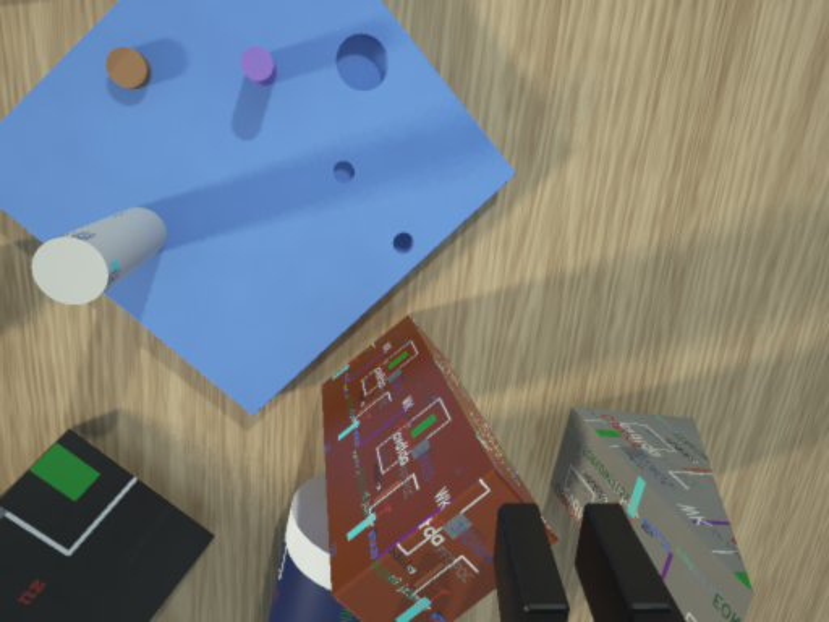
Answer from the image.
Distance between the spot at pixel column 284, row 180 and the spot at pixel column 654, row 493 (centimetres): 19.0 centimeters
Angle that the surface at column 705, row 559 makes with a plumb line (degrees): 0°
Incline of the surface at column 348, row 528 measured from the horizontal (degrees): 90°
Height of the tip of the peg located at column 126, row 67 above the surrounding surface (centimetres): 0.6 centimeters
